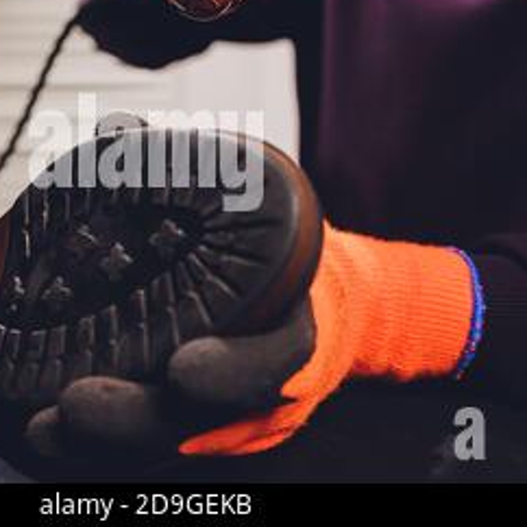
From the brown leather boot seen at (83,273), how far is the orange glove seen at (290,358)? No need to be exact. 4 inches.
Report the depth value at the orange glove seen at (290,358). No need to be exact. 25 inches.
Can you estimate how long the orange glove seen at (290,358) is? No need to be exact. 9 inches.
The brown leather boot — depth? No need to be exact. 26 inches.
